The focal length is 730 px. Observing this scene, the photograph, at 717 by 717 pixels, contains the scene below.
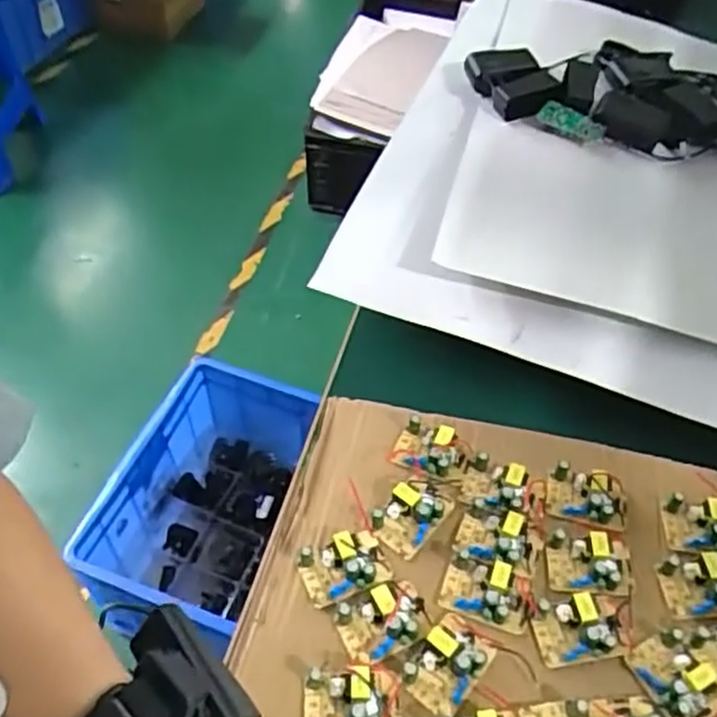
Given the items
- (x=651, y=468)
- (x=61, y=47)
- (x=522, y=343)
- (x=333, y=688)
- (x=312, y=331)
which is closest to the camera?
(x=333, y=688)

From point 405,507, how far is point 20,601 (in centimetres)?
23.0

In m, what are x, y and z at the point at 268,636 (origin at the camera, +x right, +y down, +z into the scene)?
(-0.053, 0.164, 0.428)

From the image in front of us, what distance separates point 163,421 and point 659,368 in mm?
802

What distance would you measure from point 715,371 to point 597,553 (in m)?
0.255

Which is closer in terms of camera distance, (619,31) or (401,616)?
(401,616)

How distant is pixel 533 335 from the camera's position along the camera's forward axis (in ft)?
2.100

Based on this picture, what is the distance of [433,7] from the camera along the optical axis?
5.923 feet

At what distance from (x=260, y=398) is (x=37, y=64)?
5.293 ft

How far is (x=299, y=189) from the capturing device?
6.046 feet

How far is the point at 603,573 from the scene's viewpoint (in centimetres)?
43.6

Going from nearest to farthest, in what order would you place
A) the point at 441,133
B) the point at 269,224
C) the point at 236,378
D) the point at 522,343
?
the point at 522,343
the point at 441,133
the point at 236,378
the point at 269,224

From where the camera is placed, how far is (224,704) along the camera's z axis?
1.082 feet

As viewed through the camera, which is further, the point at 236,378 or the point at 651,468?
the point at 236,378

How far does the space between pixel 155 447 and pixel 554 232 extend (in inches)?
28.12

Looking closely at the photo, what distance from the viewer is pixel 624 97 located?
29.36 inches

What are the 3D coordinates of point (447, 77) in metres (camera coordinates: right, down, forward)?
(0.101, -0.317, 0.820)

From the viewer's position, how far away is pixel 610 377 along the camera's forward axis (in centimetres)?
61.8

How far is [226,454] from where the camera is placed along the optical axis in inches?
51.63

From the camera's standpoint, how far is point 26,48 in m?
2.230

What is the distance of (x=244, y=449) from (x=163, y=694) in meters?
1.001

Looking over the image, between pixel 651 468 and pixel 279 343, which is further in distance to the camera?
pixel 279 343

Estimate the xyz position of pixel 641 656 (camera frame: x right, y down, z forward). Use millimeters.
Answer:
(163, 172, 419)
